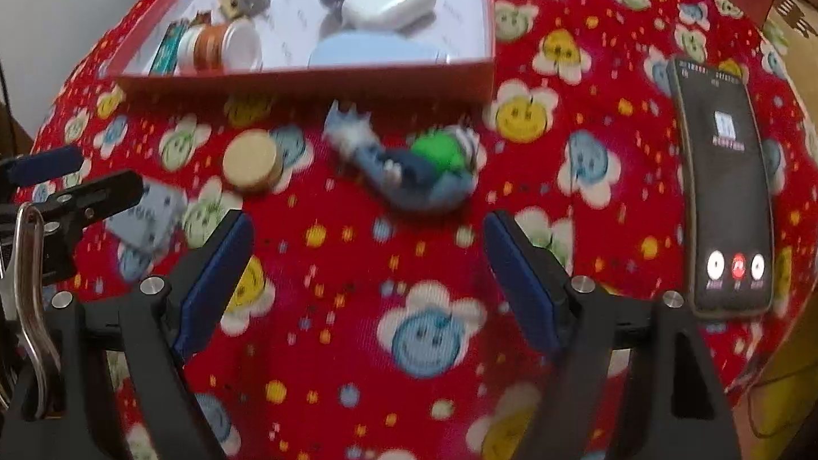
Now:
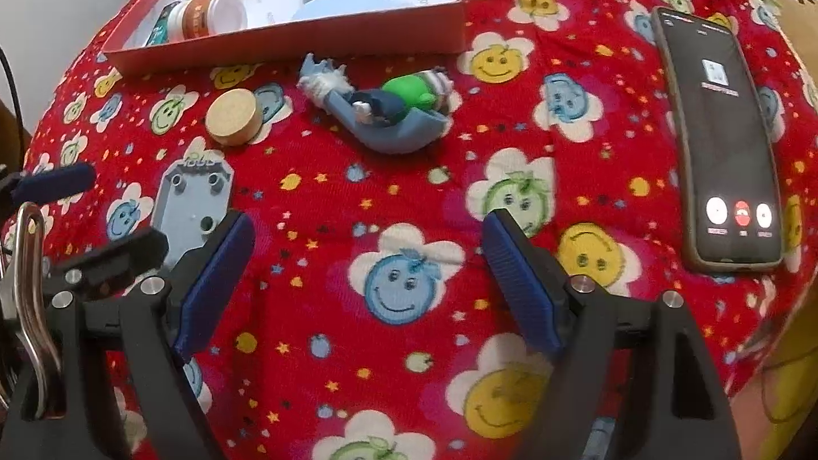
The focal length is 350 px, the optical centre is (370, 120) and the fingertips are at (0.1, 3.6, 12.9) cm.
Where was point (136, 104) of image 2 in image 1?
[143, 131]
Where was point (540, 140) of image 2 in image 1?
[563, 203]
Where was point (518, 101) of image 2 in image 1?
[542, 161]
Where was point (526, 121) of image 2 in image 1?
[550, 183]
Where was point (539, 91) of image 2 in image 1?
[563, 151]
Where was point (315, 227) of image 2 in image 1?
[342, 285]
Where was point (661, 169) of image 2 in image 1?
[669, 228]
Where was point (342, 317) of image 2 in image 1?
[370, 370]
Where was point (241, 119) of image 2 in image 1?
[261, 167]
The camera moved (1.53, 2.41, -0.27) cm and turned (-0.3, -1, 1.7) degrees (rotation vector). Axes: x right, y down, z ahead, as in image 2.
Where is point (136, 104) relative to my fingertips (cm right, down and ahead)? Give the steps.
Same point in image 1: (143, 131)
Lens distortion: too large to triangulate
Depth by eye ≈ 21.8 cm
Right of the camera ≈ -17.4 cm
Down from the camera ≈ -1.2 cm
Offset = (right, down, depth) − fingertips = (-17.4, -1.2, 21.8) − (0.1, 3.6, 12.9) = (-17.5, -4.8, 8.9) cm
Between the fingers? no
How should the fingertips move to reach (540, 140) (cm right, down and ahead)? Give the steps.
Same point in image 1: (563, 203)
Lens distortion: too large to triangulate
Depth by eye ≈ 13.3 cm
Right of the camera ≈ 7.1 cm
Down from the camera ≈ 0.8 cm
Offset = (right, down, depth) − fingertips = (7.1, 0.8, 13.3) − (0.1, 3.6, 12.9) = (7.0, -2.8, 0.4) cm
Between the fingers? no
